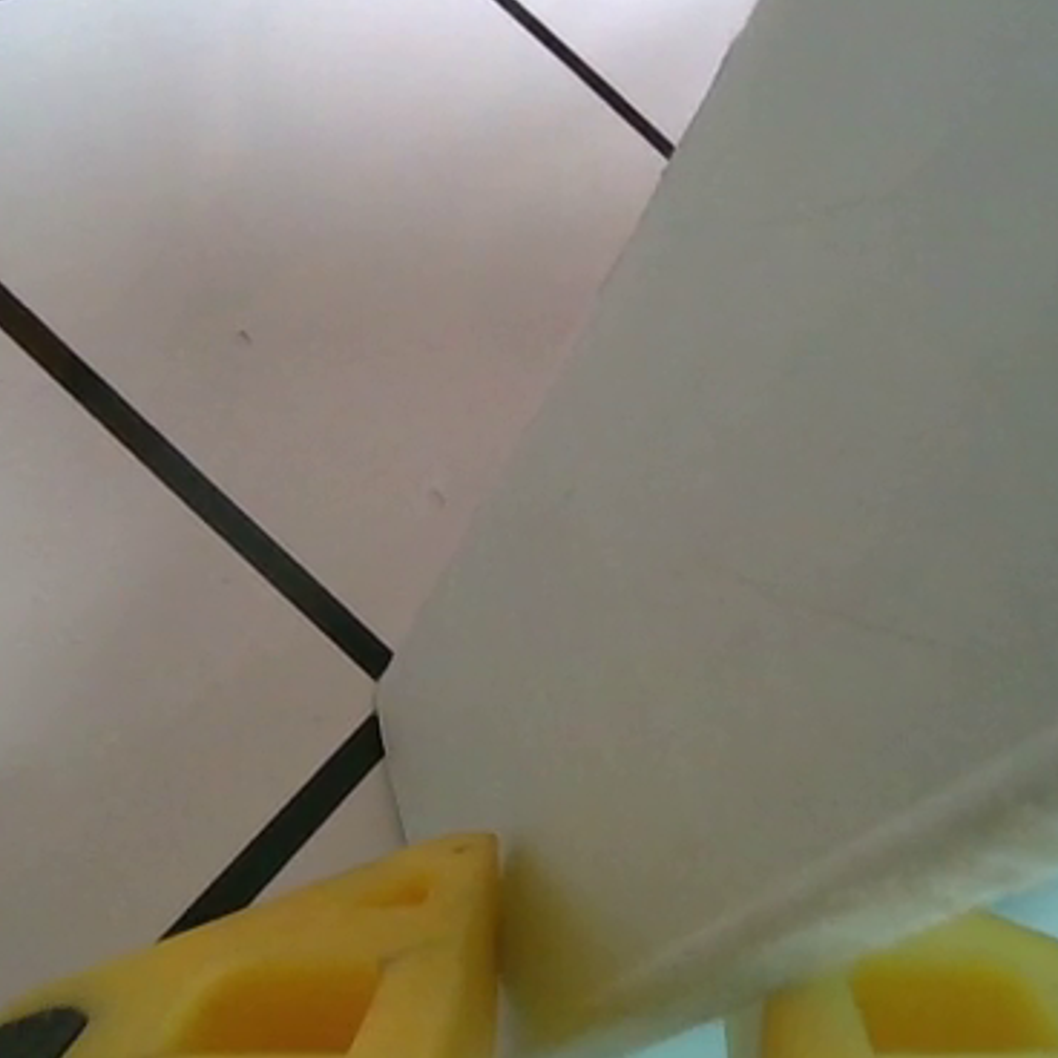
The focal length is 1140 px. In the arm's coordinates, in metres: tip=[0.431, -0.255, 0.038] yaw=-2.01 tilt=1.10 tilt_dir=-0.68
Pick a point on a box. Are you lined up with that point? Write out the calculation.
Box: pixel (976, 415)
Going straight down, the gripper lands at: (499, 949)
Error right in the picture ~ -0.009 m, after correcting for the viewing angle (in raw pixels, the point is right of the landing spot)
Error up in the picture ~ 0.008 m
Picture right, in the arm's axes = (cos(yaw), sin(yaw)) = (cos(-2.01), sin(-2.01)) = (-0.425, -0.905)
Picture up, in the arm's axes = (-sin(yaw), cos(yaw)) = (0.905, -0.425)
Move = error right * picture right + error up * picture up = -0.009 * (-0.425, -0.905) + 0.008 * (0.905, -0.425) = (0.011, 0.005) m
Target = tip + move = (0.431, -0.255) + (0.011, 0.005) = (0.442, -0.250) m
Length of the move = sqrt(0.011**2 + 0.005**2) = 0.012 m
Lined up (within 0.02 m)? 0.012 < 0.02, so yes
